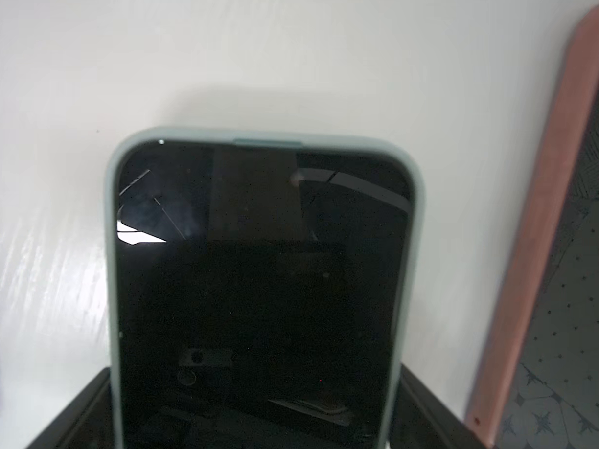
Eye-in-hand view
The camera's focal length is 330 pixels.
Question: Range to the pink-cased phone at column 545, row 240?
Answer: Approx. 0.109 metres.

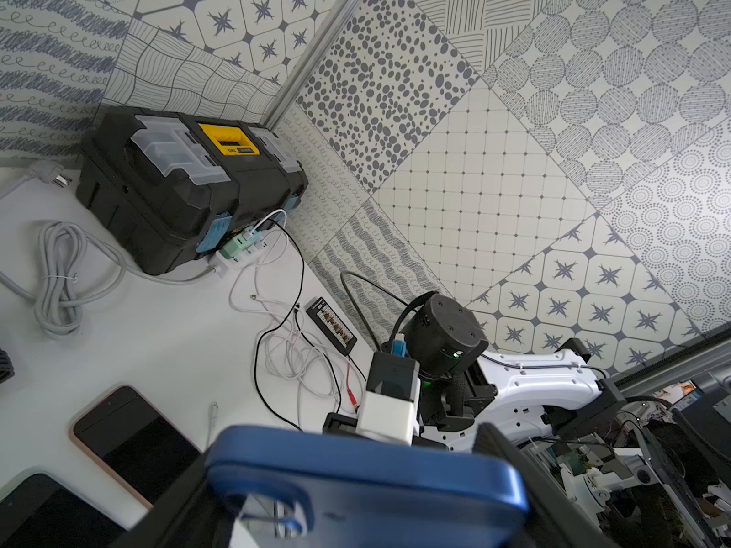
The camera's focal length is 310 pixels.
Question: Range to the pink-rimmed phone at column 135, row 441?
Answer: Approx. 0.370 metres.

